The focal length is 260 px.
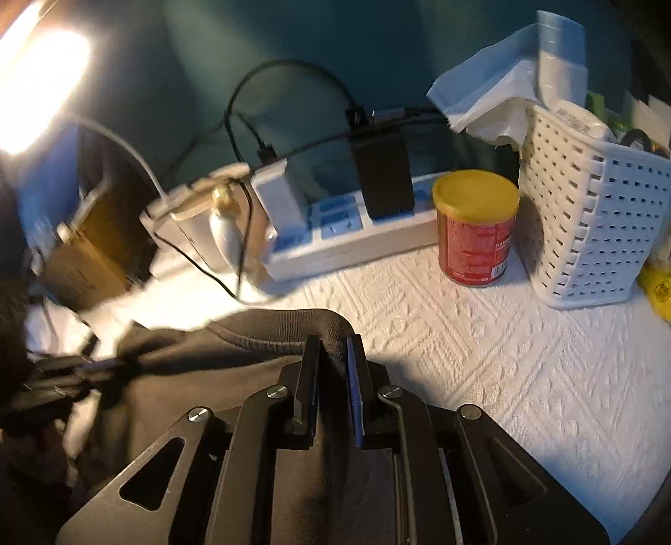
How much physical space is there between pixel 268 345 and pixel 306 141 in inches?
5.95

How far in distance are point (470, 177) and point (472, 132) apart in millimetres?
30

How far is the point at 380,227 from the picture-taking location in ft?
0.616

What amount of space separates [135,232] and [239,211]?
10.48 inches

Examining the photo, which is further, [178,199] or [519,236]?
[178,199]

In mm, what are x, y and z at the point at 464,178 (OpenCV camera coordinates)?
(84, -61, 142)

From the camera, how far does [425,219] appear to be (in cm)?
17.8

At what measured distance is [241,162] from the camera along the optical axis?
24.5cm

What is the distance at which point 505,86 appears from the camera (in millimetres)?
90

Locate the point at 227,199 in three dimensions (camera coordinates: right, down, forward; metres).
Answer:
(-0.078, -0.054, 0.172)

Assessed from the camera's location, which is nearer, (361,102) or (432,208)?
(361,102)

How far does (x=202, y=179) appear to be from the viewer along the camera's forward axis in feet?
0.823

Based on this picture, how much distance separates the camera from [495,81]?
93 millimetres

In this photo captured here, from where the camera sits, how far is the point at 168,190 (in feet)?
0.954

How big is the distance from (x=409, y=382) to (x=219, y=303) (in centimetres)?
17.6

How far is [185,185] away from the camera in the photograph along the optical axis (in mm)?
287

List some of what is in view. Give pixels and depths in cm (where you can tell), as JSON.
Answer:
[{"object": "white perforated basket", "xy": [587, 227]}, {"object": "power strip", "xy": [348, 239], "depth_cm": 19.0}, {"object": "yellow lid", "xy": [476, 194], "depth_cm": 13.0}]

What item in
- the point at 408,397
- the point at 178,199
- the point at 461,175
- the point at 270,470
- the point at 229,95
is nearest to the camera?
the point at 270,470
